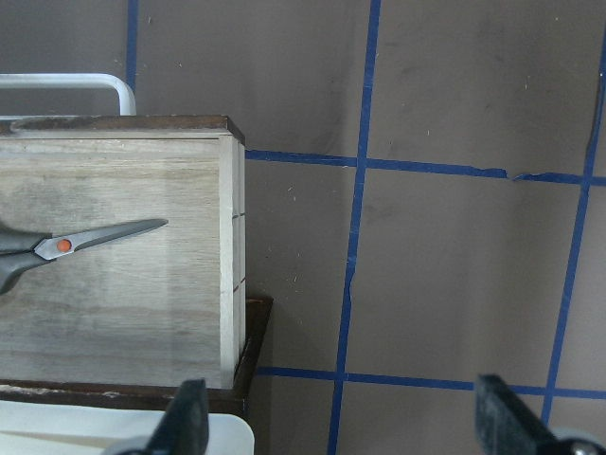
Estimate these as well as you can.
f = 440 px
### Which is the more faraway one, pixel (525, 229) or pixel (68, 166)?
pixel (525, 229)

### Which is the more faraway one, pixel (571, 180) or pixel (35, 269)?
pixel (571, 180)

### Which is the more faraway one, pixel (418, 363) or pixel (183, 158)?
pixel (418, 363)

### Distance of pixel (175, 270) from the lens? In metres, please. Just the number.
0.35

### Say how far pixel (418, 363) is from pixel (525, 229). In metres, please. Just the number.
0.19

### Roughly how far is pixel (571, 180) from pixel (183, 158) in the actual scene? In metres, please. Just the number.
0.39

